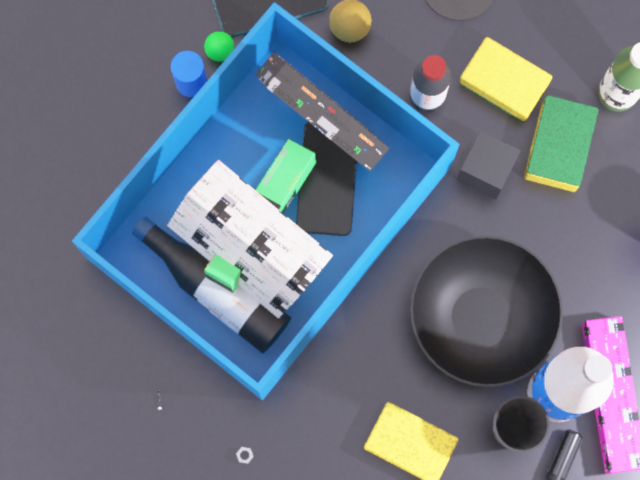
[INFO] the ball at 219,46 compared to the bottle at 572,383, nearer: The bottle
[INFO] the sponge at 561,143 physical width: 7 centimetres
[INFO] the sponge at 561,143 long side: 11 centimetres
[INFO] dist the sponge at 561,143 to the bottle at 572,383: 39 centimetres
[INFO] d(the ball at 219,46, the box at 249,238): 31 centimetres
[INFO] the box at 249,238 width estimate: 9 centimetres
